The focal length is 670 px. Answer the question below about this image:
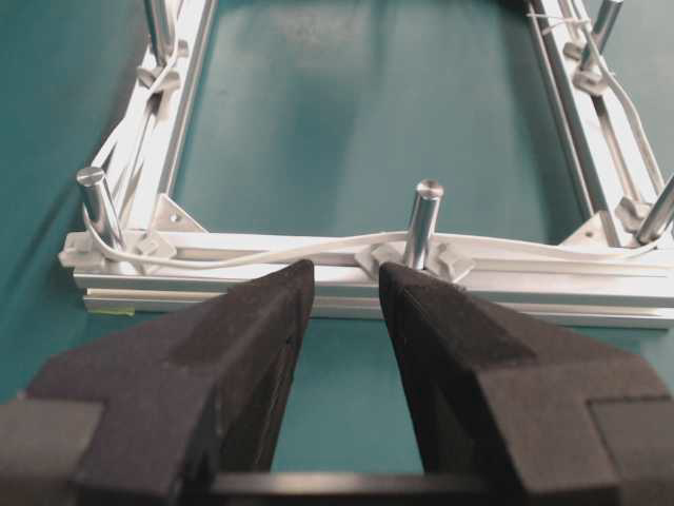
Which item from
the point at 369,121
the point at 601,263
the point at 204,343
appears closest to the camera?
the point at 204,343

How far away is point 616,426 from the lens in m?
0.068

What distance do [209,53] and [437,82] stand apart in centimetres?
16.6

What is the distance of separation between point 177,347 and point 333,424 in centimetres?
23.8

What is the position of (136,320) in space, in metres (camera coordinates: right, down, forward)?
(-0.096, 0.037, 0.341)

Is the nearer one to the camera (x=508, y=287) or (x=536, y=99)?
(x=508, y=287)

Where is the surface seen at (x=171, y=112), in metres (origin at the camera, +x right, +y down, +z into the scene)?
(-0.093, -0.083, 0.406)

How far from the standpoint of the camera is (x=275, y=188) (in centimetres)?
40.3

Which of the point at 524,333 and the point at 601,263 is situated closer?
the point at 524,333

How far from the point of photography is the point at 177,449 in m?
0.066

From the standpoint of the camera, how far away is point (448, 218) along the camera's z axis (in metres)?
0.393

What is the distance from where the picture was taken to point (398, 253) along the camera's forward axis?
13.22 inches

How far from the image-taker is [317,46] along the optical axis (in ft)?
1.624

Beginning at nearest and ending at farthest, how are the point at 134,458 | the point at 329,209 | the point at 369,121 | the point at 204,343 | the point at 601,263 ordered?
the point at 134,458 < the point at 204,343 < the point at 601,263 < the point at 329,209 < the point at 369,121

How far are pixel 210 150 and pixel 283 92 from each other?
75 millimetres

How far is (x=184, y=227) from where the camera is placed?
0.352m

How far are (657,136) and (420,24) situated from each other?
0.192 meters

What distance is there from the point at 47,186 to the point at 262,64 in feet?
0.569

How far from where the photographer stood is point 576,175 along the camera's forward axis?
411 mm

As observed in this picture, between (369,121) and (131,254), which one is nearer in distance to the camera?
(131,254)

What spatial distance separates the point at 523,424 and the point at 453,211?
1.100 ft

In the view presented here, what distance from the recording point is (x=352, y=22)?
0.516 meters

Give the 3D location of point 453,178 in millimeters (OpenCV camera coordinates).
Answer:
(79, -43, 414)
